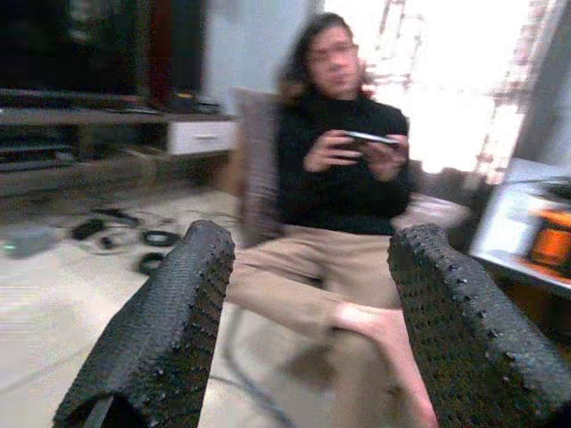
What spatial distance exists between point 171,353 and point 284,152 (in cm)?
90.8

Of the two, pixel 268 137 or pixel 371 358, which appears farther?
pixel 268 137

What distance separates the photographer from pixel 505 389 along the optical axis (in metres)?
0.055

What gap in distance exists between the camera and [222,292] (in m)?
0.084

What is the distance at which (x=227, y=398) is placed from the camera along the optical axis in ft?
3.411

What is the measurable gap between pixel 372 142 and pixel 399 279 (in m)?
0.672

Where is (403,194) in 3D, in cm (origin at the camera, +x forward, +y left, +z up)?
(91.5, -29.8, 3.8)

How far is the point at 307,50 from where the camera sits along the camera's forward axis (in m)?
0.921

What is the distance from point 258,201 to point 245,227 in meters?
0.076

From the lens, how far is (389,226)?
0.930 m

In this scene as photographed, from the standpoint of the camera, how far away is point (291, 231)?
95.2 cm

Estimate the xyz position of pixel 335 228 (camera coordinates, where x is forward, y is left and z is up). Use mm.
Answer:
(923, -127, -48)

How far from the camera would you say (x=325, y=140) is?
0.761m

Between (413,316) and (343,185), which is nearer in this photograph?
(413,316)

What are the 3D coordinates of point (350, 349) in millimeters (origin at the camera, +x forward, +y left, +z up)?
(630, -112, -243)

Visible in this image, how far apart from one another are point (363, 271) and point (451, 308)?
2.533 feet

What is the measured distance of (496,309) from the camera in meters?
0.061

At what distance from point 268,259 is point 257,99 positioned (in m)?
0.404

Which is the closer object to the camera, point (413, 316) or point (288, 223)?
point (413, 316)

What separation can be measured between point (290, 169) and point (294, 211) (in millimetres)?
108

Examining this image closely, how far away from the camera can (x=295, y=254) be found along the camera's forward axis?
34.55 inches

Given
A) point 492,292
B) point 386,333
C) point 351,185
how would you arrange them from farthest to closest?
point 351,185 > point 386,333 > point 492,292

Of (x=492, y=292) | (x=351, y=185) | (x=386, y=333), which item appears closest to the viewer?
(x=492, y=292)
